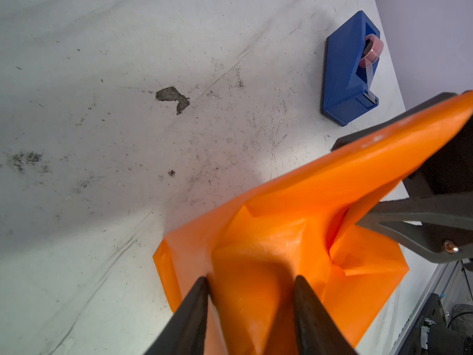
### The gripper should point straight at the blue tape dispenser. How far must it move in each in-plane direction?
right: 15.3 centimetres, then up: 8.5 centimetres

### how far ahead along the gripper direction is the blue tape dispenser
27.3 centimetres

